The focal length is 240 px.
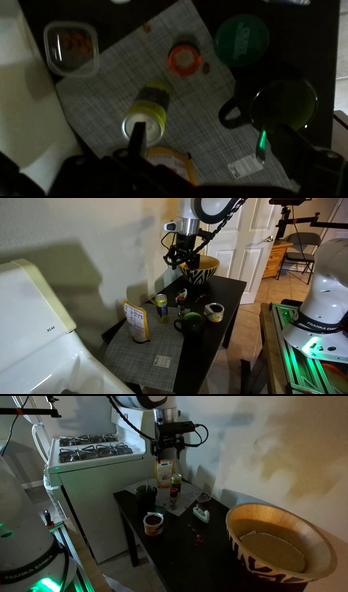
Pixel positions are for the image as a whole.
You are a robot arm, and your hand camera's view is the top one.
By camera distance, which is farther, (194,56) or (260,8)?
(260,8)

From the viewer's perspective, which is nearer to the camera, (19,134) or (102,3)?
(19,134)

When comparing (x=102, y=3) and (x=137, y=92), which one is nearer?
(x=102, y=3)

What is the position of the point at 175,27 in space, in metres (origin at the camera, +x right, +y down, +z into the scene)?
(0.002, -0.115, 0.393)

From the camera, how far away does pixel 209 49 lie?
1.320 feet

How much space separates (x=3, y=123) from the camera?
0.33 meters

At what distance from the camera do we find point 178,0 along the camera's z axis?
14.89 inches

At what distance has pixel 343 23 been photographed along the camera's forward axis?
3.473 feet

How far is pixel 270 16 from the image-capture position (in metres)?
0.38

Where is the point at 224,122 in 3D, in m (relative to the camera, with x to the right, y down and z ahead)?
(0.079, 0.038, 0.368)

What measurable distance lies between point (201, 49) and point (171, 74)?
0.223 ft

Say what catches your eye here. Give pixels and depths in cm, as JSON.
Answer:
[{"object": "grey mat", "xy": [195, 114], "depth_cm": 45.0}, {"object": "dark table", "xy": [303, 40], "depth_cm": 38.8}]

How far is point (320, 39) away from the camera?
0.39 metres

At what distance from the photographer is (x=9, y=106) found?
346 millimetres

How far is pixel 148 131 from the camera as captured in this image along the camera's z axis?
30.4cm

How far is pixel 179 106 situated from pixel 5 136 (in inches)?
11.05

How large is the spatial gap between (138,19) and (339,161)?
0.35 meters

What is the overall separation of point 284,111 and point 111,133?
0.32 m
